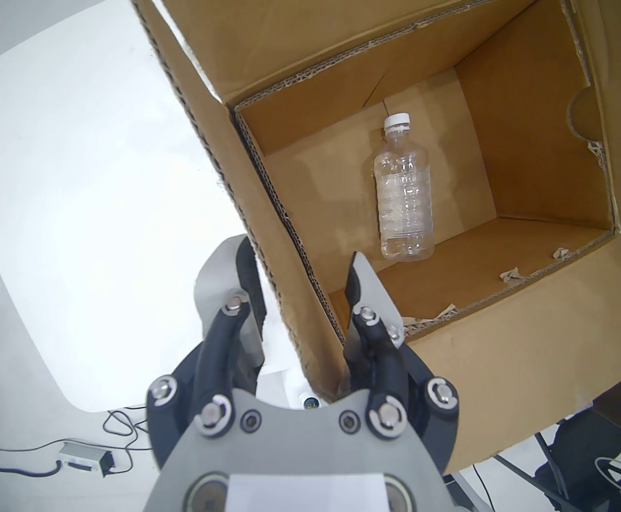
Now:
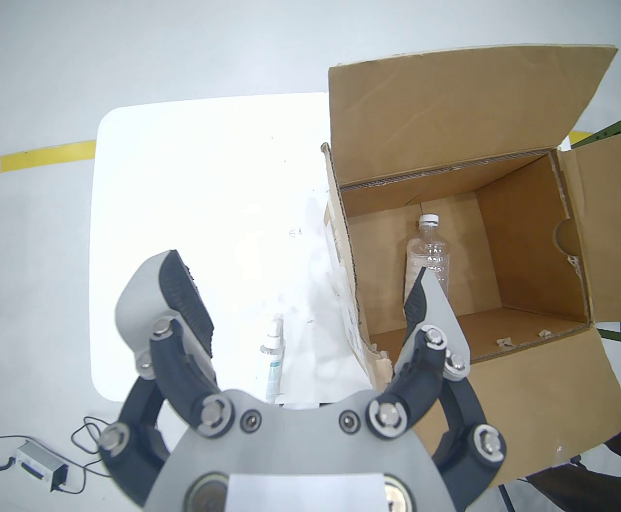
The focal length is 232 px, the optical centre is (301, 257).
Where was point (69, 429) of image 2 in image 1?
[97, 423]
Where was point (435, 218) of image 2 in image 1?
[405, 118]
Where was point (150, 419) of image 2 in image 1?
on the gripper
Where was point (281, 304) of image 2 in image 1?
hidden
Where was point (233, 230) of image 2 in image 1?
[146, 199]
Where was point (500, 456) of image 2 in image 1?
on the gripper
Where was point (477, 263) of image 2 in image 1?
[465, 169]
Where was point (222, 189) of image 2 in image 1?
[113, 146]
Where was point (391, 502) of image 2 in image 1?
on the gripper
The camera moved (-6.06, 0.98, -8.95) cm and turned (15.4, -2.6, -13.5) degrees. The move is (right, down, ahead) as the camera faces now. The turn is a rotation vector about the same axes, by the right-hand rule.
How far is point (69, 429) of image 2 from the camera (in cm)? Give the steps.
In image 1: (97, 423)
Lens distortion: too large to triangulate
Estimated depth ≈ 97.3 cm
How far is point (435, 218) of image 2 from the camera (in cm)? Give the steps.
In image 1: (405, 118)
Lens distortion: small
With the camera's turn undone = (405, 118) rotated by (-15.4, 2.6, 13.5) degrees = (427, 216)
Parallax in x = 427 - 435 = -8 px, too small to triangulate
Estimated depth ≈ 38.4 cm
